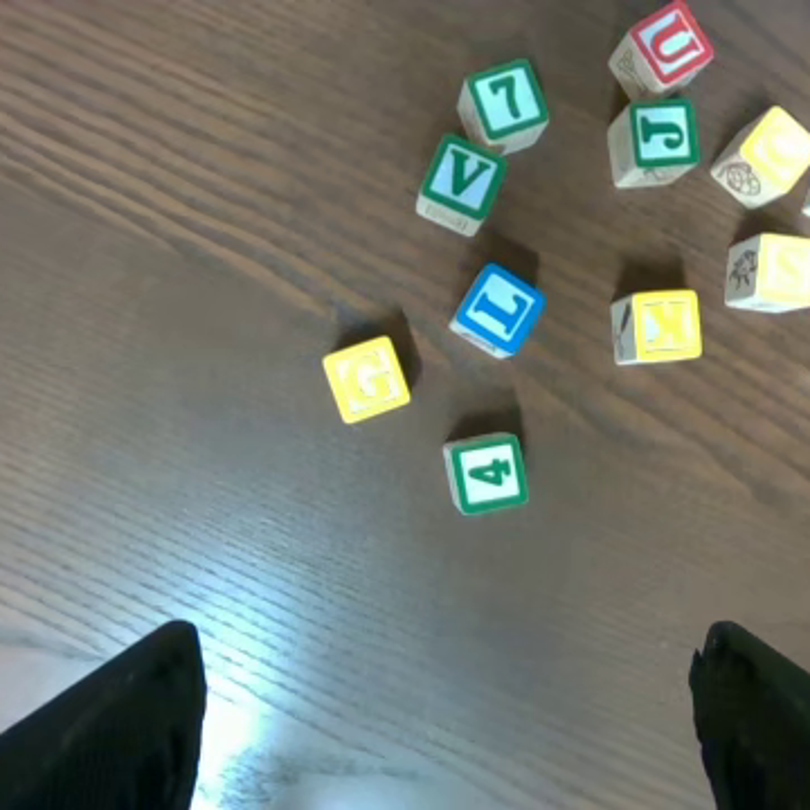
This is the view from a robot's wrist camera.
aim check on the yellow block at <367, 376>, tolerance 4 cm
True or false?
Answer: False
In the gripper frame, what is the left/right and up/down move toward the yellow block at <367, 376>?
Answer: Left by 32 mm, then down by 53 mm.
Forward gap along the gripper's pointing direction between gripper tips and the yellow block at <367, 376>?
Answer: Approximately 214 mm.
